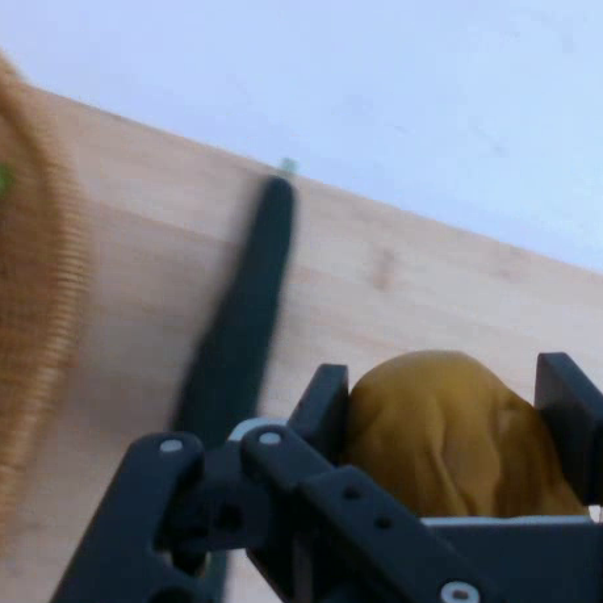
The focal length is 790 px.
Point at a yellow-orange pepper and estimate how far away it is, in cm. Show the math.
Pixel: (455, 435)
Endpoints: (347, 434), (549, 434)
Apparent size = 549 − 347 = 202 px
Physical size ≈ 4.4 cm
Distance from the camera = focal length × physical size / apparent size = 790 × 4.4 / 202 = 17.2 cm
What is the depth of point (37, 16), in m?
0.387
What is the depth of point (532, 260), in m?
0.410
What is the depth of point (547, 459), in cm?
16.7
